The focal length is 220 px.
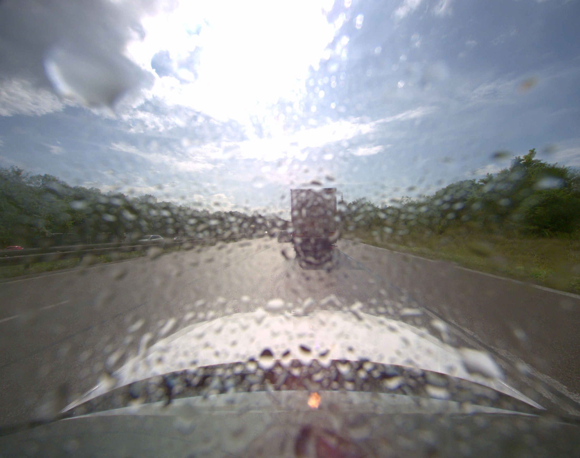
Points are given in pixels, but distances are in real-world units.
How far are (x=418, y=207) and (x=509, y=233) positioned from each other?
14.6 m

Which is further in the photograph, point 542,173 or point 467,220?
point 467,220

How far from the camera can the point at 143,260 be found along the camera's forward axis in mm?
11486

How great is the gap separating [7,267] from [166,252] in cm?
740

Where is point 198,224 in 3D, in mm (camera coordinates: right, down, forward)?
(-33890, -1118, 76978)

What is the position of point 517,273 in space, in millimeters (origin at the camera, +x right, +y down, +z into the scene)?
(6885, 1406, 6697)

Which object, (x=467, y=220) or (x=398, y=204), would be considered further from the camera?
(x=398, y=204)

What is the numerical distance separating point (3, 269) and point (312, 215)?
1317cm

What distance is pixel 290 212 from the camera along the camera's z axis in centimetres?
1212

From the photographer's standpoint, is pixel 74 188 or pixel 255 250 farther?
pixel 74 188

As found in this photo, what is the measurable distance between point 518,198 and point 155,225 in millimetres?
69238

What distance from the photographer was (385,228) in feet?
128

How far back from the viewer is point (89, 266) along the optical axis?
10.1 metres

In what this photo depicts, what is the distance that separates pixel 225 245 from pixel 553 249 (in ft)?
81.4

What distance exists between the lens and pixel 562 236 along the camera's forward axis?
37.0 feet

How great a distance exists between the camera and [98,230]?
48.2 m

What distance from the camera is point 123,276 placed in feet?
25.1

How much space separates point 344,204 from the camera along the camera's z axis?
1168cm

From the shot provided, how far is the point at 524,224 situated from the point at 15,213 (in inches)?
2180

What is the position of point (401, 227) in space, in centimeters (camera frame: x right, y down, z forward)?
(1616, -1, 3280)

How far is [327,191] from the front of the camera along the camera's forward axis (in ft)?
39.4

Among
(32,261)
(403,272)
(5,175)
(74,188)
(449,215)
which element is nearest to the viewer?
(403,272)

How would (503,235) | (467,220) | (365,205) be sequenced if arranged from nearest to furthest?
(503,235)
(467,220)
(365,205)
